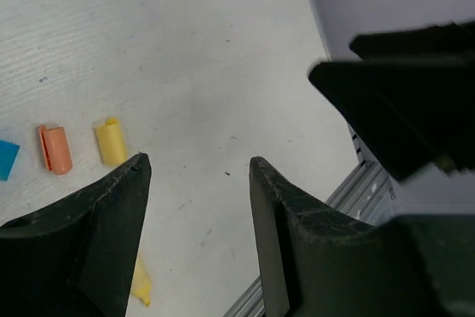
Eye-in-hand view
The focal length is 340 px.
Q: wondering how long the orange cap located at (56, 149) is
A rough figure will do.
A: Approx. 4 centimetres
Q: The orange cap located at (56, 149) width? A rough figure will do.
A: Approx. 2 centimetres
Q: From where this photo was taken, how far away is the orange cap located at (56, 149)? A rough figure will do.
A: Approx. 28 centimetres
